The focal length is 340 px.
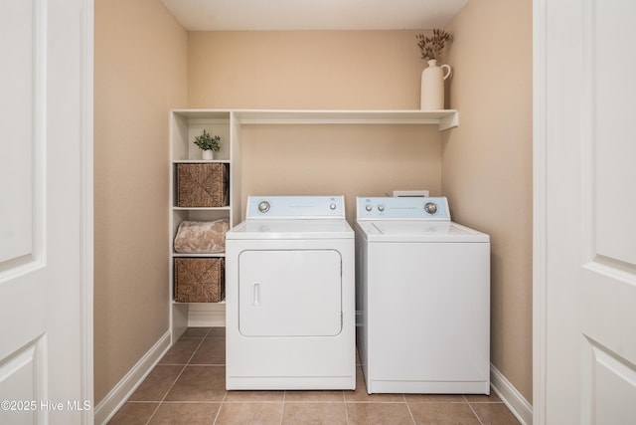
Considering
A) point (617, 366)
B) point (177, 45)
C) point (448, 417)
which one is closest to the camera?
point (617, 366)

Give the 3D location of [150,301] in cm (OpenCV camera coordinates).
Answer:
(-102, 54, 207)

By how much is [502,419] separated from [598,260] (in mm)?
1259

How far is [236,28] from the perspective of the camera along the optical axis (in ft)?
8.43

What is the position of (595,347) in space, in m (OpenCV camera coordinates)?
(0.62, 0.30, 0.76)

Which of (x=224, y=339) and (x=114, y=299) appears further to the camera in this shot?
(x=224, y=339)

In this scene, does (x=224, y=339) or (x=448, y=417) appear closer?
(x=448, y=417)

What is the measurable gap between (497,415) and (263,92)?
2.49 meters

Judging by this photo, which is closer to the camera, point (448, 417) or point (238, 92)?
point (448, 417)

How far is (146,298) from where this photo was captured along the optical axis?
202 cm

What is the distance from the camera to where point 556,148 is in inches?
34.6

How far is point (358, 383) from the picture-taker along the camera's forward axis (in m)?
1.92

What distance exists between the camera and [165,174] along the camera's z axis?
7.46 ft

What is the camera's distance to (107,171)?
1638mm

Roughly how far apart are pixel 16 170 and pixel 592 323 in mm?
1259

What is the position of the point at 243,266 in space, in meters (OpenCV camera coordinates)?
(-0.39, 0.28, 1.80)

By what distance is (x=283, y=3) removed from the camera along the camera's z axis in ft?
7.29

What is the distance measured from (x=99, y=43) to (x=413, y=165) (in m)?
2.09

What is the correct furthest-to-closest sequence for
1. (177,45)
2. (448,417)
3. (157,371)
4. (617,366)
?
(177,45), (157,371), (448,417), (617,366)

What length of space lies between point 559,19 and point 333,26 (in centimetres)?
197

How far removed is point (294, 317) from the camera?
1.81 m

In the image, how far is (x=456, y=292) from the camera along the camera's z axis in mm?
1757

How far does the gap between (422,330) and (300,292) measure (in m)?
0.66
